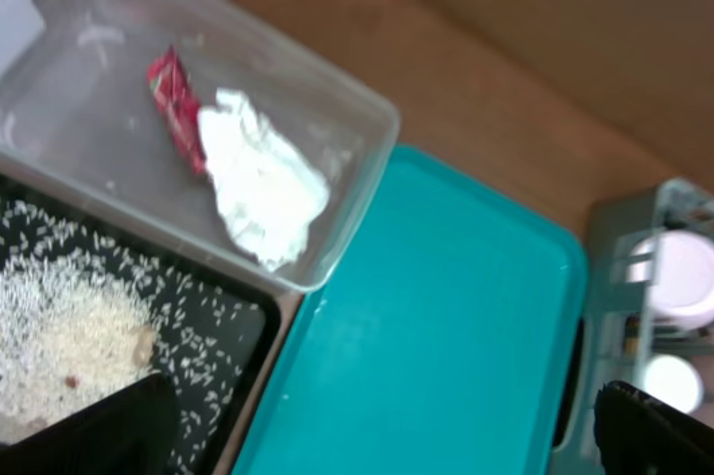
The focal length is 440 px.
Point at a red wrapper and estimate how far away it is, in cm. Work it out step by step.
Location: (177, 102)
Endpoints: (166, 120), (200, 104)
Span in the image = √((200 − 166)² + (120 − 104)²) = 38 px
Physical span ≈ 3.3 cm
Distance from the camera = focal length × physical span ÷ span in the image = 440 × 3.3 ÷ 38 = 38.2 cm
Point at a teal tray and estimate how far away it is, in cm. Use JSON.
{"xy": [412, 396], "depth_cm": 44.4}
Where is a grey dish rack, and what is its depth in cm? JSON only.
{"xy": [620, 337], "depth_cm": 46.7}
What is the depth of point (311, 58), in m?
0.369
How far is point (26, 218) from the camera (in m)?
0.363
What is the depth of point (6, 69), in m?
0.355
